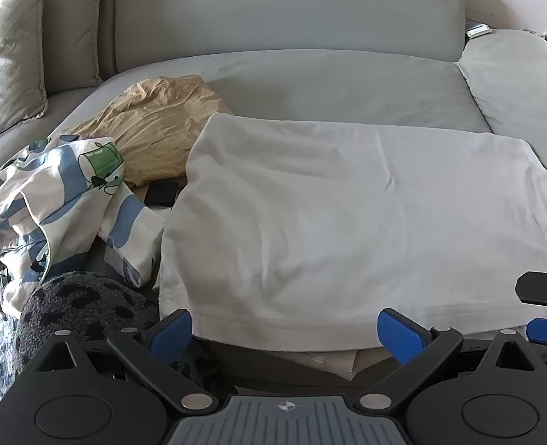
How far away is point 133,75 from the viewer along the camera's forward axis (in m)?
0.594

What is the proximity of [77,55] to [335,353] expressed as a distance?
87.7cm

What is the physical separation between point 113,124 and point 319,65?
36.5 centimetres

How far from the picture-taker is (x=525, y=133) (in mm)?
315

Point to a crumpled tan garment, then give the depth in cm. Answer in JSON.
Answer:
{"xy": [157, 131], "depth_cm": 33.2}

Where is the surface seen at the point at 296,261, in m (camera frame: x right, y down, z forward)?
(0.017, 0.029, 0.222)

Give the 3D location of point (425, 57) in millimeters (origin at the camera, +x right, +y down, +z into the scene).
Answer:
(325, -365, 530)

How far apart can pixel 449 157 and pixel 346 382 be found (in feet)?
0.854

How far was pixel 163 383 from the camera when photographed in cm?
6.4

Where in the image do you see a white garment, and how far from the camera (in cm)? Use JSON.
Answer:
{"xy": [346, 217], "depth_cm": 24.5}

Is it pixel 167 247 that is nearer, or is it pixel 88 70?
pixel 167 247

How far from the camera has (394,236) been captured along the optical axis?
230 mm

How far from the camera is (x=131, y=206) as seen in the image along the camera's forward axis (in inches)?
9.58

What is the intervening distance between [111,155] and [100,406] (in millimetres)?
232

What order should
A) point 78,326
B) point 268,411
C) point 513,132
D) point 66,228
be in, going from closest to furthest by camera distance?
point 268,411 → point 78,326 → point 66,228 → point 513,132

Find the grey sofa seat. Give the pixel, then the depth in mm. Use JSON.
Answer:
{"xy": [326, 82], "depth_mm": 448}

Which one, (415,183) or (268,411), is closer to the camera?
(268,411)

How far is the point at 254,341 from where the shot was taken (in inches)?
7.76

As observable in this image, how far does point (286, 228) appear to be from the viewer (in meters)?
0.241

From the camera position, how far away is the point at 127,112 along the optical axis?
390 millimetres
